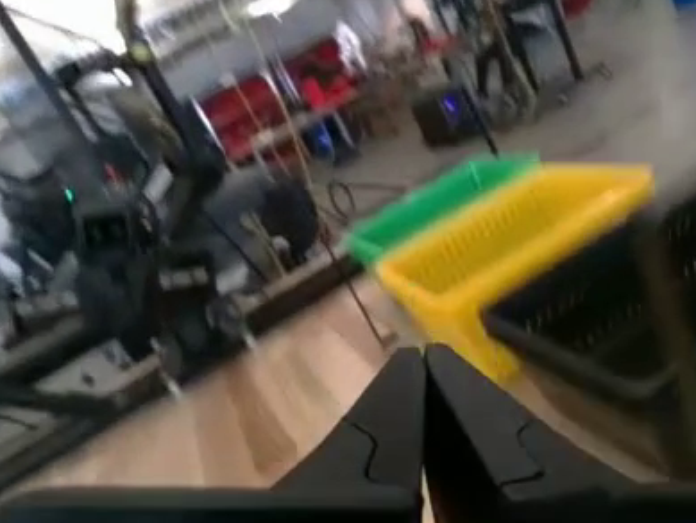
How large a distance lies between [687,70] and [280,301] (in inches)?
156.66

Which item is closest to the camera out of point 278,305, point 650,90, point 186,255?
point 186,255

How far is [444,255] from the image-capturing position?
406 mm

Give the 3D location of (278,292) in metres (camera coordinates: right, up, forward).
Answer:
(-0.097, -0.044, 0.812)

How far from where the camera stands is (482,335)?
322 millimetres

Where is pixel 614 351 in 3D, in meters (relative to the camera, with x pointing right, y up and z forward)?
(0.150, -0.051, 0.318)

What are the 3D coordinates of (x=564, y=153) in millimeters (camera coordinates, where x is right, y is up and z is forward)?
(1300, 648, 3431)

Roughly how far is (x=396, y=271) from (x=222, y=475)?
0.247 m

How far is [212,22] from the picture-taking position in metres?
4.418

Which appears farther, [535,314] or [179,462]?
[179,462]

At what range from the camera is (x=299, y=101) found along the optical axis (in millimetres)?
4608

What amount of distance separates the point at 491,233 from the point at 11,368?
88.1 cm

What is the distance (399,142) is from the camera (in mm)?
4938

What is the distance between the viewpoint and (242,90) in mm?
4570

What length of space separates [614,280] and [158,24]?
4703mm

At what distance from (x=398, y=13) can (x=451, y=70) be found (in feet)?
1.988

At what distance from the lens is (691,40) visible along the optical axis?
14.137 feet

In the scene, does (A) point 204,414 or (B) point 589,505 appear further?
(A) point 204,414

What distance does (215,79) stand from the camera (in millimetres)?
4537

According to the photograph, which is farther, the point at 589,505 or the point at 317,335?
the point at 317,335

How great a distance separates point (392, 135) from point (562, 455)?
483.3 cm

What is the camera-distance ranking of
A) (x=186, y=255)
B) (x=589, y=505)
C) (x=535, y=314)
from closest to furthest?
(x=589, y=505), (x=535, y=314), (x=186, y=255)

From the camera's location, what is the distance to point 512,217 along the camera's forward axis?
0.421 meters
